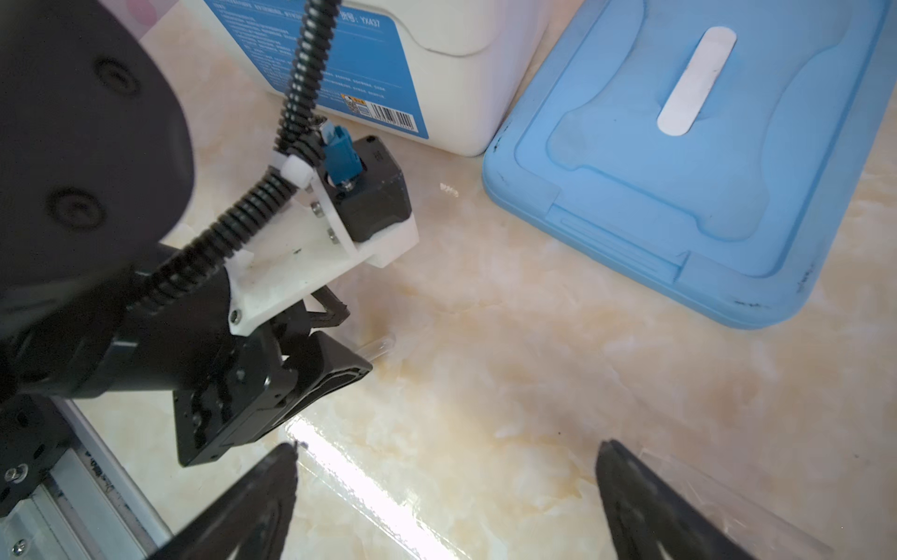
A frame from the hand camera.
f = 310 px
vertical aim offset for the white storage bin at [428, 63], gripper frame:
up: 0.11 m
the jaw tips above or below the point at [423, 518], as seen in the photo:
above
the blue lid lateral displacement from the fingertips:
right: 0.19 m
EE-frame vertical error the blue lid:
up: 0.03 m
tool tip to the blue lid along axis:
0.16 m
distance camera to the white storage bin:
0.20 m
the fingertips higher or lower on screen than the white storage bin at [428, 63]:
lower
